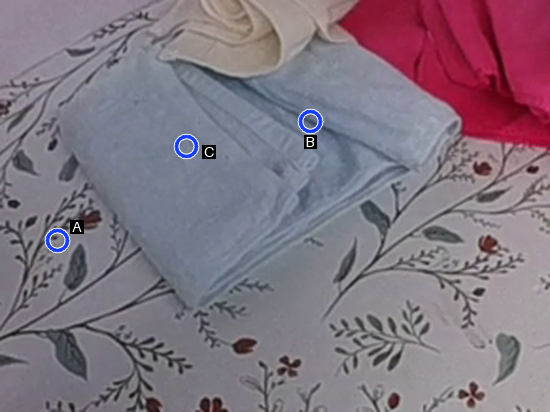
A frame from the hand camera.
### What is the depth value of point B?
385 millimeters

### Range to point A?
385 millimeters

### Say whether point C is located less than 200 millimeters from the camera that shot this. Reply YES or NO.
NO

